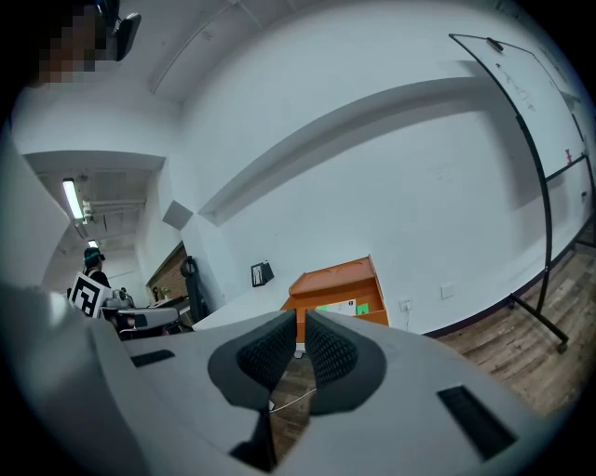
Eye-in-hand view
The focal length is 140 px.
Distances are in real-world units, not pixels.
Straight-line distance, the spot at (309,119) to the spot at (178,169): 131.1 centimeters.
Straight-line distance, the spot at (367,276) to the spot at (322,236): 56.6 centimeters.
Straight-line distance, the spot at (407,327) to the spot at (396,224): 76.0 centimeters.
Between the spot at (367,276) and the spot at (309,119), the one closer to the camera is the spot at (367,276).
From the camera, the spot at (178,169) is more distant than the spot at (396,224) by 33.1 centimeters.
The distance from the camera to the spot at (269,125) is 74.4 centimeters.
